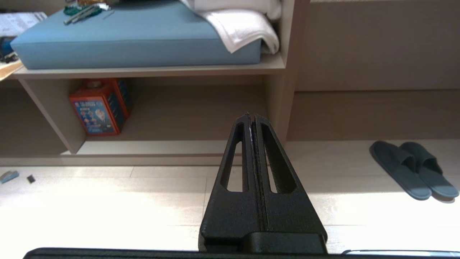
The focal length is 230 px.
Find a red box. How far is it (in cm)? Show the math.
Position in the image: (95, 101)
Endpoints: (89, 87), (108, 134)
Apparent size = √((108 - 89)² + (134 - 87)²) = 51 px
Physical size ≈ 20.1 cm
Depth = focal length · physical size / apparent size = 230 · 20.1 / 51 = 90.6 cm
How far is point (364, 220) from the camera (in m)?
0.77
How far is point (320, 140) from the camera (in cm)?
104.1
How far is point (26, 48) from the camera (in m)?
0.66
